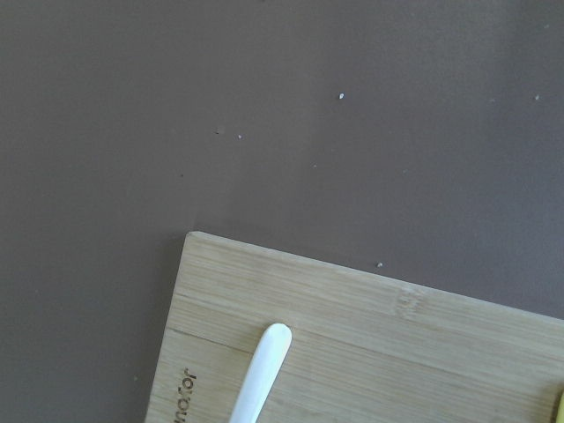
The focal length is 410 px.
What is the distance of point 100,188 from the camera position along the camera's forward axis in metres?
0.299

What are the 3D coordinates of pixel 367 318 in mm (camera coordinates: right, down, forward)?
(49, 63, 238)

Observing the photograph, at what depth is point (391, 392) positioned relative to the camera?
0.765ft

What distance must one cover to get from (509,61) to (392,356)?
18.8 centimetres

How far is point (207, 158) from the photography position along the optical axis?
28.2 cm

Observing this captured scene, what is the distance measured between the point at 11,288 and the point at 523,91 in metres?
0.381

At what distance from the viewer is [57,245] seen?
30.5 centimetres

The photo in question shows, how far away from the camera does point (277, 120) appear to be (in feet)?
0.895

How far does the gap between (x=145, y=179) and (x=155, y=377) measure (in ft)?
0.441

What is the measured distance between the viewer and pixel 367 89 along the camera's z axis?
26.1 centimetres

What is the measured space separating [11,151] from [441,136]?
0.316 m

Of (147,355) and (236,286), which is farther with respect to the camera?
(147,355)

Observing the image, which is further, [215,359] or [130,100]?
[130,100]

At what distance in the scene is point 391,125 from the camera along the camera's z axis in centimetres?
25.7

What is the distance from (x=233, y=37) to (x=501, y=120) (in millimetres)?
182

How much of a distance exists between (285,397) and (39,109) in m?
0.277

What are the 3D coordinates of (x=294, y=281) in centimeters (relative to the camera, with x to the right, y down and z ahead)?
(0.7, 4.3, 24.8)

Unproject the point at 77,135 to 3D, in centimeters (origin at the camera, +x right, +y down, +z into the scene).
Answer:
(-15.4, -5.6, 30.5)

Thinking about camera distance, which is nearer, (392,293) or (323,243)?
(392,293)

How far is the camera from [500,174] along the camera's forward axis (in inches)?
9.54

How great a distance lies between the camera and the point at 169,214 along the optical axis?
0.286 meters
